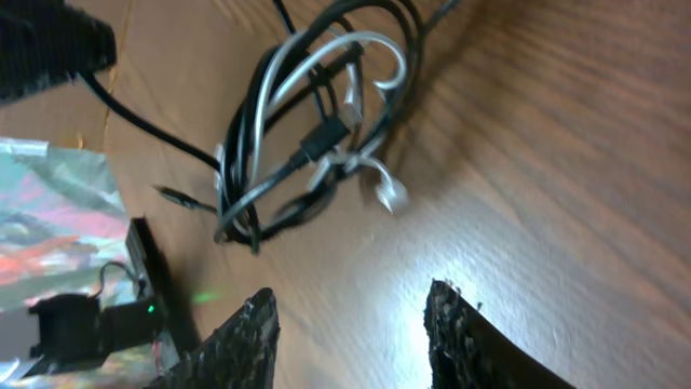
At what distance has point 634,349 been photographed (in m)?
0.160

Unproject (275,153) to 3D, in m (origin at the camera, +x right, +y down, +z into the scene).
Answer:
(-0.067, -0.039, 0.353)

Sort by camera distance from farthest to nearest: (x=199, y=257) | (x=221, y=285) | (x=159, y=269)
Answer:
(x=159, y=269), (x=199, y=257), (x=221, y=285)

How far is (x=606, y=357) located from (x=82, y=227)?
3.824ft

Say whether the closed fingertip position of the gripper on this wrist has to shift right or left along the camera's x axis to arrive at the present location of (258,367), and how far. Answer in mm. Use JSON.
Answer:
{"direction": "left", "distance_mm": 19}

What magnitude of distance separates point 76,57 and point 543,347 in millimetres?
241

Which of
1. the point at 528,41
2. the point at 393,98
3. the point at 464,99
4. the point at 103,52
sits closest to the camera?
the point at 103,52

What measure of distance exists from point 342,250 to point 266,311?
203 mm

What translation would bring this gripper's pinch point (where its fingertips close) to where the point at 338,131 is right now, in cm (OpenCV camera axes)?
(-0.2, -6.7, 8.6)

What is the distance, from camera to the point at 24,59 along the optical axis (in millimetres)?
104

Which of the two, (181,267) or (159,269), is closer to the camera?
(181,267)

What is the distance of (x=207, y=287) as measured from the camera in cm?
45.2

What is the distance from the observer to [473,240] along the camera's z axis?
0.214 meters

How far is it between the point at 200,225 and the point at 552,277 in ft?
1.365

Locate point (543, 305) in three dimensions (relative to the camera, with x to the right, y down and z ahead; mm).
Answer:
(108, 60, 187)

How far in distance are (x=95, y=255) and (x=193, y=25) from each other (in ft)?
2.860

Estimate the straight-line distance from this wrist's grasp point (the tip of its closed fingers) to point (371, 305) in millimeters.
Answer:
180

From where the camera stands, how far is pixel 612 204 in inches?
6.57

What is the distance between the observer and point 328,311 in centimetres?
29.8

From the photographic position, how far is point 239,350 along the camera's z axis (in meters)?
0.067

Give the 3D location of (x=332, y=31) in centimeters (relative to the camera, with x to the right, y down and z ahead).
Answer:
(-0.9, -13.8, 29.9)

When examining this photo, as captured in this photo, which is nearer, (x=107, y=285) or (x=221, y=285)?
(x=221, y=285)

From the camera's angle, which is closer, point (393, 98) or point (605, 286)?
point (605, 286)

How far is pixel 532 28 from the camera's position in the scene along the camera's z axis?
19.2cm

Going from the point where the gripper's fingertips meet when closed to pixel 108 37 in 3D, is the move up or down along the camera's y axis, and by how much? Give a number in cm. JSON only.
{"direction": "up", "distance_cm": 8.8}

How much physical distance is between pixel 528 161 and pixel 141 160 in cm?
65.2

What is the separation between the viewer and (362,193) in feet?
0.903
